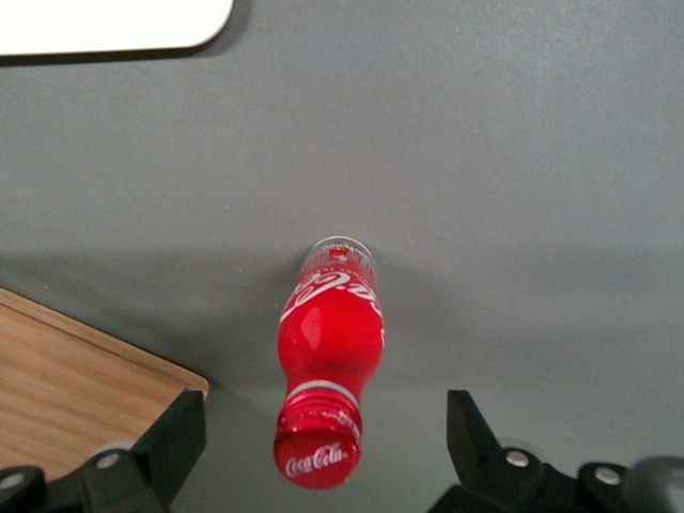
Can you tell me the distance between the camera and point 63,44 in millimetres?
261

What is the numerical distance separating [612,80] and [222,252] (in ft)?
0.959

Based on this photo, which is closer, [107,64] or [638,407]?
[107,64]

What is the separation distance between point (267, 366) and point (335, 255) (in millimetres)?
130

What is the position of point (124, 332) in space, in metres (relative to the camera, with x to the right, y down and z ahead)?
(-0.174, 0.059, 0.319)

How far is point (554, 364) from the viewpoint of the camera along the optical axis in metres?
0.329

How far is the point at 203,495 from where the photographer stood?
0.362m

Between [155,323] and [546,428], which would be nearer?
[155,323]

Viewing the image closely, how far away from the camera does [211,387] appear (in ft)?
1.089

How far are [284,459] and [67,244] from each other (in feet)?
0.857

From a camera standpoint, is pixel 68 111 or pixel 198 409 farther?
pixel 68 111

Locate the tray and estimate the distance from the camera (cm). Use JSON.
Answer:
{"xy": [119, 25], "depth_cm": 25.8}

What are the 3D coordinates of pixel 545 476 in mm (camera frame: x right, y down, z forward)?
(45, 49, 92)

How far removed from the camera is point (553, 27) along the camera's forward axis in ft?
0.857

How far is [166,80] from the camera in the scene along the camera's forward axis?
0.269 m

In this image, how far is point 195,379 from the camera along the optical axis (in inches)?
12.31

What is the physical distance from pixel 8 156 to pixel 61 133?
4.3 centimetres

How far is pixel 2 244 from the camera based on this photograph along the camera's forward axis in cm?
29.9

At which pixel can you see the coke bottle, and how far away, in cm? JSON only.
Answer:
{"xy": [326, 347], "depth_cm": 16.6}
